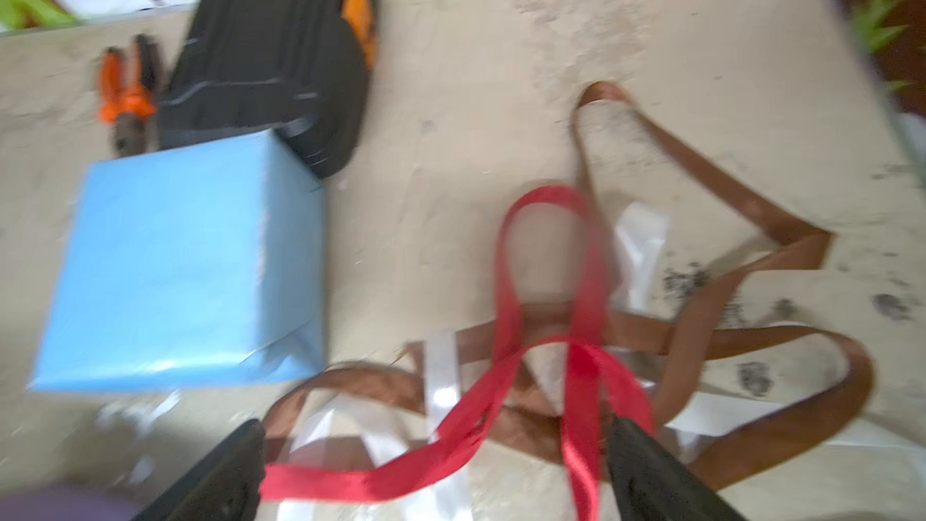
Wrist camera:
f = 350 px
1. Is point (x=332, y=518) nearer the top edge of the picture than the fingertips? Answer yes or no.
No.
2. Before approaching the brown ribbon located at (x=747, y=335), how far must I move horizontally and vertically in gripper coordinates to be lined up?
It's 19.0 centimeters right and 5.6 centimeters down.
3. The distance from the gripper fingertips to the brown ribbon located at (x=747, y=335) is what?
I'd put it at 22.4 centimeters.
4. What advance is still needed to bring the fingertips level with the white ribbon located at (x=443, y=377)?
Approx. 10.8 centimeters.
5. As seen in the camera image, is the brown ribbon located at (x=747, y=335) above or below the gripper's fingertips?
In the camera image, the brown ribbon located at (x=747, y=335) is above the gripper's fingertips.
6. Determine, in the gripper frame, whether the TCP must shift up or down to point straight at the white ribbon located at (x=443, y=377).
Move the gripper down.
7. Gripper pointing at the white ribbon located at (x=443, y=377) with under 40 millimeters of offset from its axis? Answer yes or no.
no
